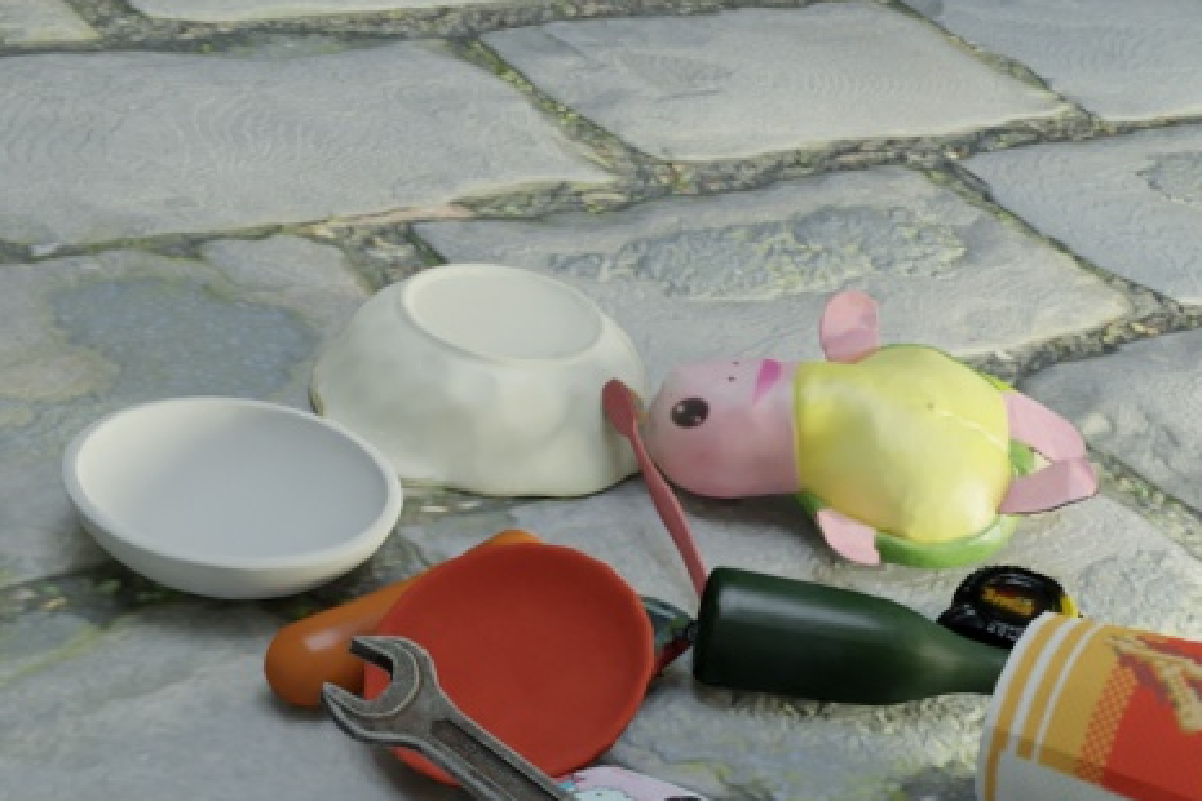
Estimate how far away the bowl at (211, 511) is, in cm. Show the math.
Endpoints: (67, 494), (404, 496)
Real span ≈ 15.5 cm
Apparent span = √((404 - 67)² + (496 - 494)²) = 337 px
Focal length ≈ 2370 px
Distance from the camera = focal length × real span / apparent span = 2370 × 15.5 / 337 = 109.0 cm
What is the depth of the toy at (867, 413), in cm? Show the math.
Endpoints: (641, 438), (1096, 490)
Real span ≈ 23.9 cm
Apparent span = √((1096 - 641)² + (490 - 438)²) = 458 px
Distance from the camera = focal length × real span / apparent span = 2370 × 23.9 / 458 = 123.7 cm
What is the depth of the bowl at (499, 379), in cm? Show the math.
Endpoints: (311, 379), (646, 379)
Real span ≈ 17.8 cm
Apparent span = 646 - 311 = 335 px
Distance from the camera = focal length × real span / apparent span = 2370 × 17.8 / 335 = 125.9 cm
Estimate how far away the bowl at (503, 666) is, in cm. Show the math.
Endpoints: (419, 574), (620, 736)
Real span ≈ 10.9 cm
Apparent span = √((620 - 419)² + (736 - 574)²) = 258 px
Distance from the camera = focal length × real span / apparent span = 2370 × 10.9 / 258 = 100.1 cm
